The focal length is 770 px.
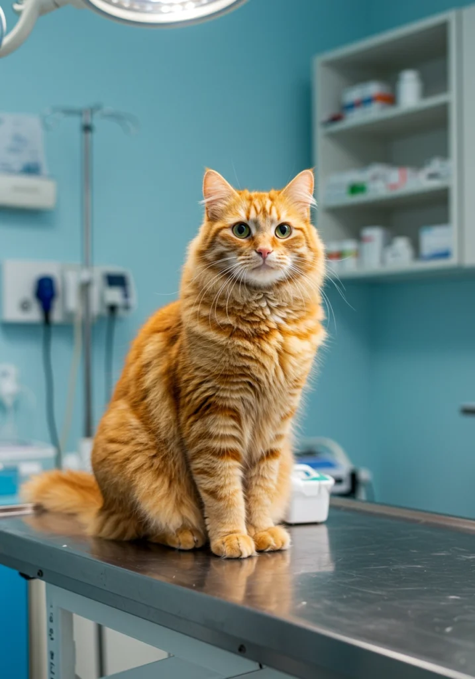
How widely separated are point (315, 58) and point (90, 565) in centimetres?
274

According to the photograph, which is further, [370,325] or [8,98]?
[370,325]

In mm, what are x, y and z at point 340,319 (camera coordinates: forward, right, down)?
(3551, 473, -90)

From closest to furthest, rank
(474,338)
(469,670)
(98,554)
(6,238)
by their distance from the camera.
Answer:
(469,670) → (98,554) → (6,238) → (474,338)

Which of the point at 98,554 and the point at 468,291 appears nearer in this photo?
the point at 98,554

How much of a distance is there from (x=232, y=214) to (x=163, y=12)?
1.17 feet

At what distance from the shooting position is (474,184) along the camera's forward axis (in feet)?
9.20

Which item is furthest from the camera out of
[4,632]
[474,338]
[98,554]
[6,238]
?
[474,338]

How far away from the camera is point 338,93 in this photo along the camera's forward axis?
3.39 meters

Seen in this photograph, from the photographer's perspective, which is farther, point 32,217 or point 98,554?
point 32,217

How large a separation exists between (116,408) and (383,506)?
63cm

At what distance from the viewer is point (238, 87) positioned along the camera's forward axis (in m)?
3.26

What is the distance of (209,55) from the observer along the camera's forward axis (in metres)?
3.17

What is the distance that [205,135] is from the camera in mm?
3160

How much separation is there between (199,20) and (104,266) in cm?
164

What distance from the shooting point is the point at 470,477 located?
3.22 m

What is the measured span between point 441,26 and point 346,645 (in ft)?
8.80

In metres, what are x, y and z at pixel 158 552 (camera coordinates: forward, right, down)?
(1.25, -0.13, 0.34)

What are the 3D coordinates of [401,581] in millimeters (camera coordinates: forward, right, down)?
(1062, 225, 333)

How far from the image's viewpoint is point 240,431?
49.6 inches

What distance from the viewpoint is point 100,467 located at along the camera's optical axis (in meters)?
1.33

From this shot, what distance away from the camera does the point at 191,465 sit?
1.26 m

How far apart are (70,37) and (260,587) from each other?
2.36 meters
